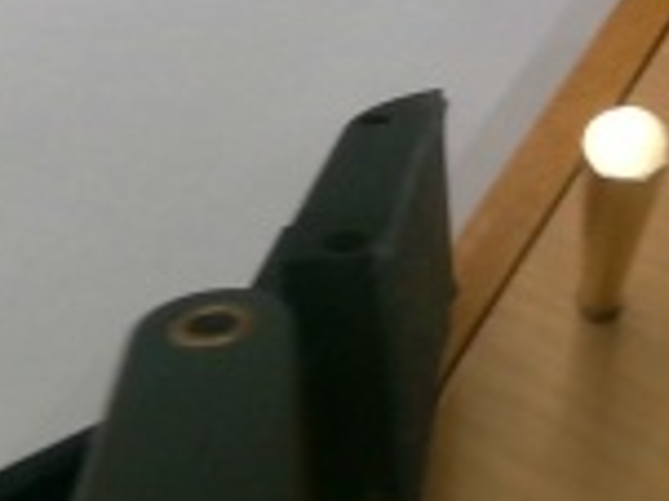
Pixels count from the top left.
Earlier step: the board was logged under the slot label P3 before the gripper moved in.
<question>Which one is closer up, the pale wooden peg seen at (618, 210) or the point at (86, 148)? Use a full sentence.</question>
<answer>The pale wooden peg seen at (618, 210) is the nearer one.</answer>
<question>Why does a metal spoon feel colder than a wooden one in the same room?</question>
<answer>Metal conducts heat away from your hand faster than wood does.</answer>
<question>More than 10 inches between the camera and the point at (206, 157)?</question>
<answer>no</answer>
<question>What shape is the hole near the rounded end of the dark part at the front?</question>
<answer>Round</answer>
<question>I need to know: is the point at (28, 117) over 9 inches from the camera?</question>
<answer>no</answer>
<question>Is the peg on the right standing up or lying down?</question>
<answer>The peg is standing upright.</answer>
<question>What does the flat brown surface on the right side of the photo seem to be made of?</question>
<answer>Wood</answer>
<question>Roughly how far is the pale wooden peg seen at (618, 210) from the point at (55, 387) in the actual scene? Tell me briefly.</question>
<answer>Straight line: 3.5 inches.</answer>
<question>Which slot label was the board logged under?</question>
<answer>P3</answer>
